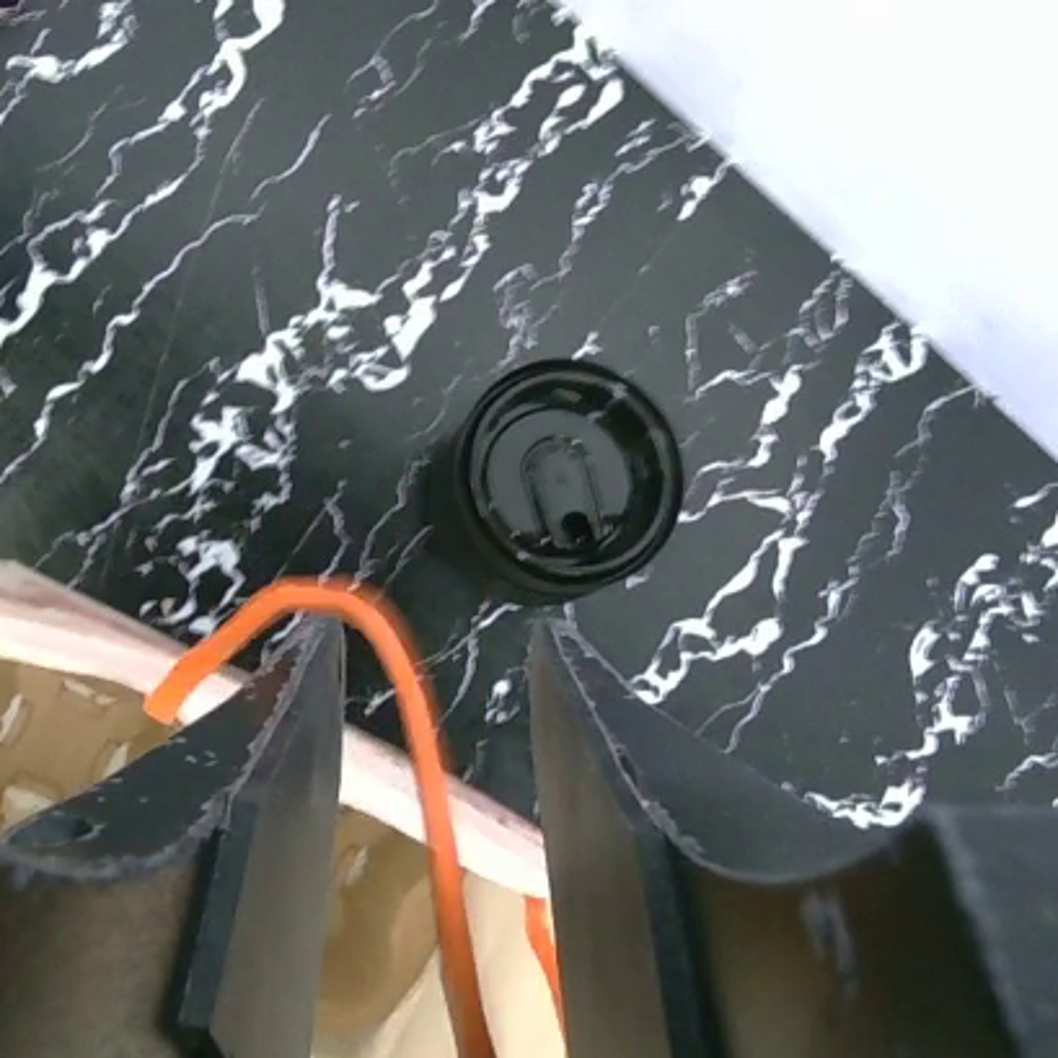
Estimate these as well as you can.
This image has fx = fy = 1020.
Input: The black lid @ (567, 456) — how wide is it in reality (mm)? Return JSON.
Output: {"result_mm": 87}
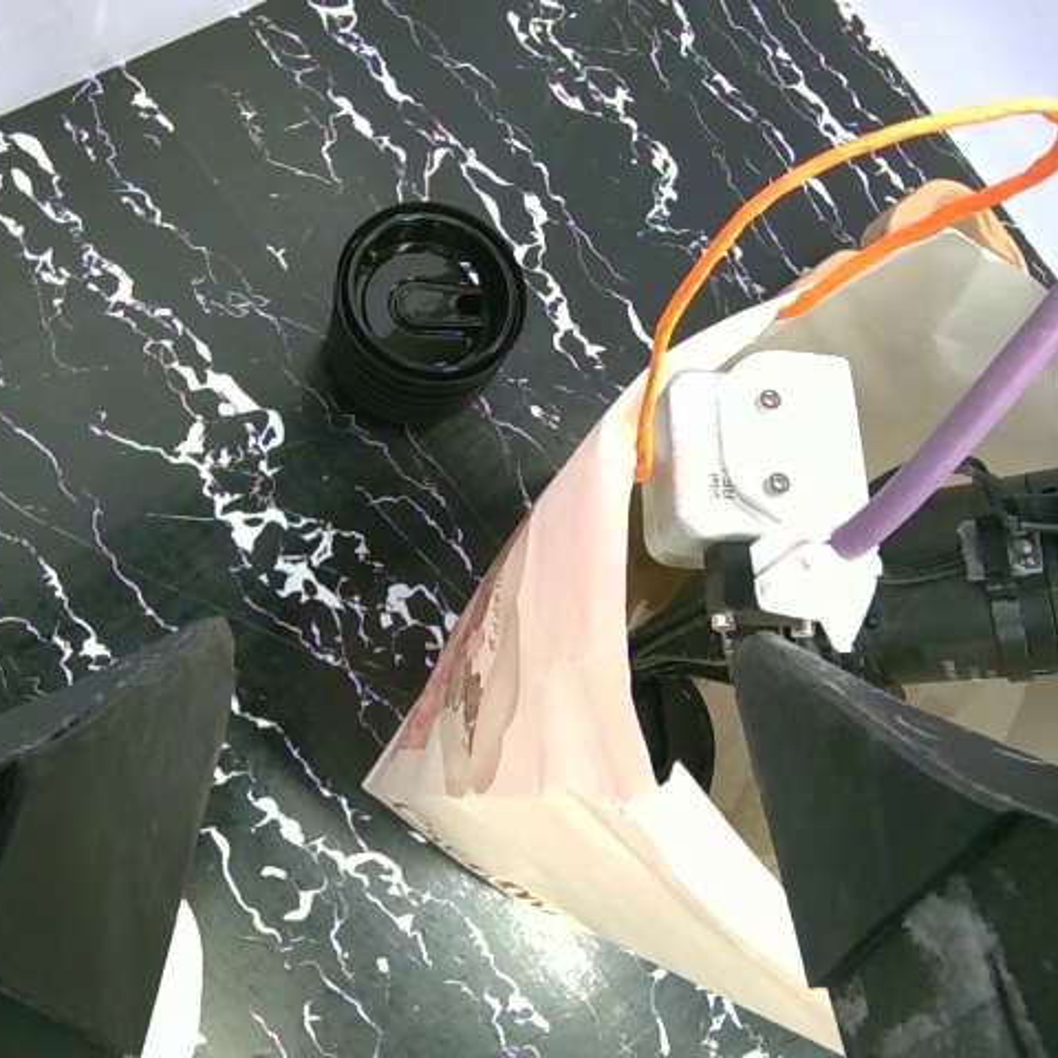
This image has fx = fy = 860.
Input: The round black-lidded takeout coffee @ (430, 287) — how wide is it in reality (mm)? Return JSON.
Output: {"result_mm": 87}
